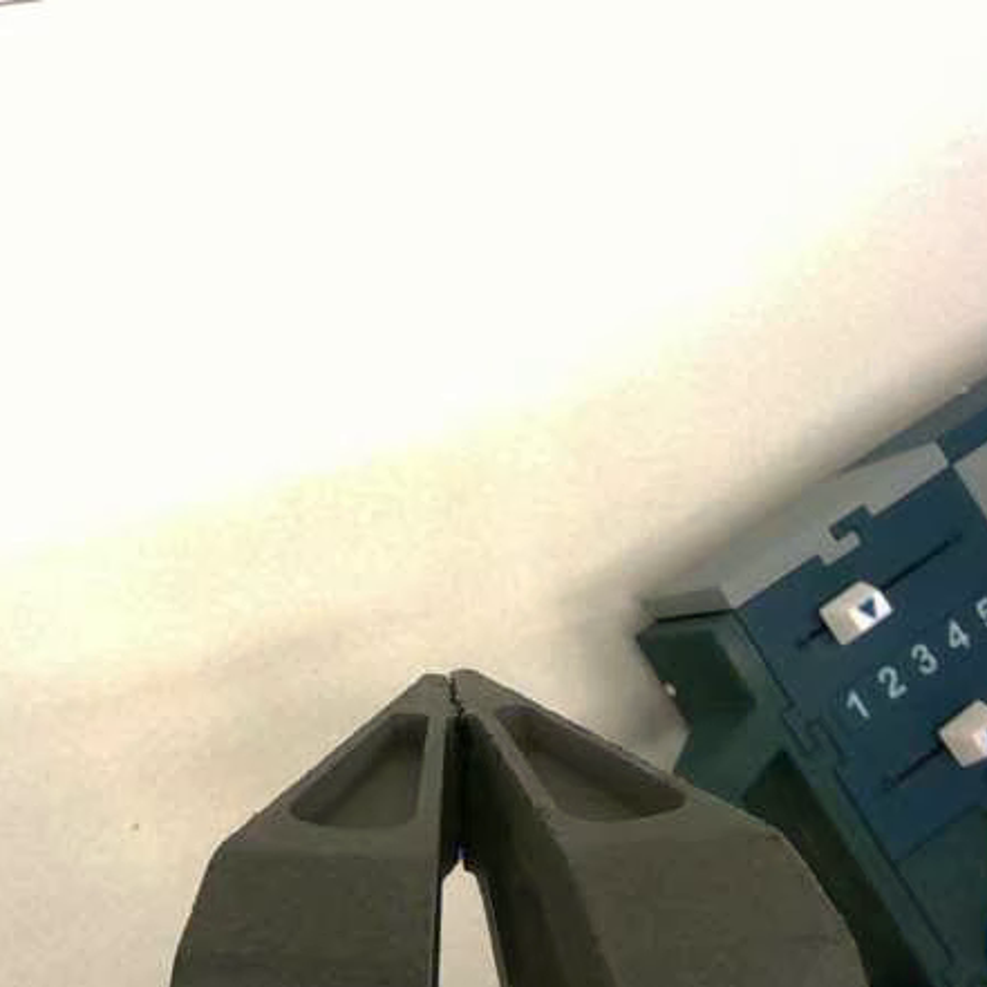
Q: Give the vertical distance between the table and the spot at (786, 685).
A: 8.6 cm.
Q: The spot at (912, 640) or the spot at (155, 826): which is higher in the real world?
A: The spot at (912, 640).
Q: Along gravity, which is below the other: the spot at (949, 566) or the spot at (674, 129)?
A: The spot at (674, 129).
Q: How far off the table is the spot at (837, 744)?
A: 8.6 cm.
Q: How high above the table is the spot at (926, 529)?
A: 8.6 cm.
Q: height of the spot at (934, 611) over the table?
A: 8.6 cm.
